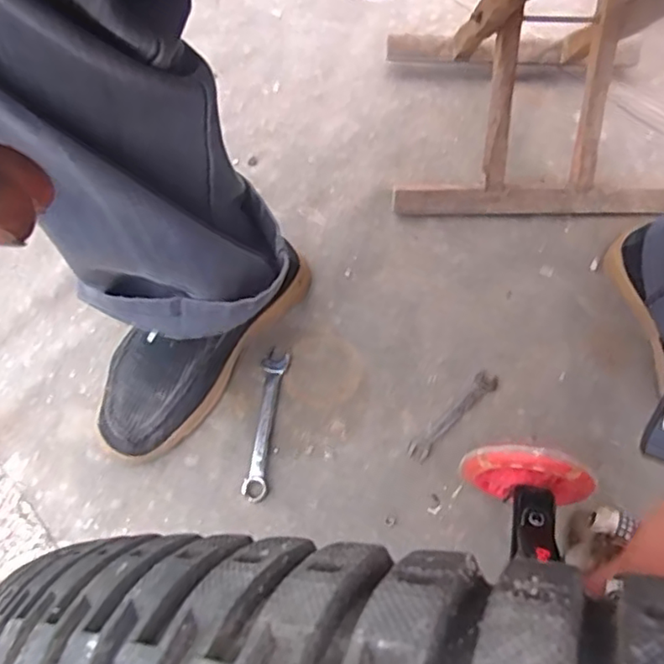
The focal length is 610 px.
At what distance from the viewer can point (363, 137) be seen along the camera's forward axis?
2.410 ft

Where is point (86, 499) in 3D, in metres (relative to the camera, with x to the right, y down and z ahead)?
(-0.225, 0.154, 0.557)

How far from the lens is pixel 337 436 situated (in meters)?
0.576

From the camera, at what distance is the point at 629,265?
607 millimetres

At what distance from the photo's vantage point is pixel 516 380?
60.7 cm

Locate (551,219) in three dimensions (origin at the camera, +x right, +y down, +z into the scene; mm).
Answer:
(248, -126, 685)

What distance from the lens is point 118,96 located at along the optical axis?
336 millimetres

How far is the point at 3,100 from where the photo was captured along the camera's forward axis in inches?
11.90

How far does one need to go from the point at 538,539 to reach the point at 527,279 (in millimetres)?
322

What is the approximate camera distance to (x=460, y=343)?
62.8cm

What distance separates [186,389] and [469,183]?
0.383 m

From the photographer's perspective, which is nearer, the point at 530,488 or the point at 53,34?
the point at 53,34

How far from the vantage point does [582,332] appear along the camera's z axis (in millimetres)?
638

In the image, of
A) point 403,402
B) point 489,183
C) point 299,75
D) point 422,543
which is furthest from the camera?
point 299,75

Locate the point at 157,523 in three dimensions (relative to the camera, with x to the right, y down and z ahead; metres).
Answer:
(-0.158, 0.174, 0.544)

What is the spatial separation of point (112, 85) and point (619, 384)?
1.732 ft

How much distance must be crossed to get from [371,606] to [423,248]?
62.5cm

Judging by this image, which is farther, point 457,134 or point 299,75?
point 299,75

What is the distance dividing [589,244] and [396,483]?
0.349 metres

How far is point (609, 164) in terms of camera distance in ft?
2.382

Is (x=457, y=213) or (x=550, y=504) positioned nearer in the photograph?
(x=550, y=504)

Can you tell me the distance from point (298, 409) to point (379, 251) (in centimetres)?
20.3

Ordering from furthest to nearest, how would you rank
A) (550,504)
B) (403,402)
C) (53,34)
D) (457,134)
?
(457,134) > (403,402) > (550,504) > (53,34)
